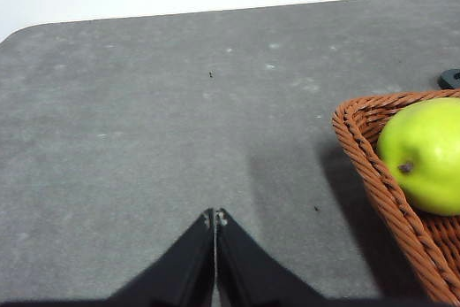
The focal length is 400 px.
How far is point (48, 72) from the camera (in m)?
0.540
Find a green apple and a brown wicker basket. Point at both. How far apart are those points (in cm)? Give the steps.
Green apple: pixel (439, 154), depth ≈ 22.7 cm
Brown wicker basket: pixel (384, 194), depth ≈ 21.2 cm
Difference in the image plane ≈ 4.2 cm
Depth difference = 22.7 − 21.2 = 1.5 cm
Straight-line distance = √(difference in the image plane² + depth difference²) = √(4.2² + 1.5²) = 4.5 cm
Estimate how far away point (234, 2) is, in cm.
71.5
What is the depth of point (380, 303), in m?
0.057
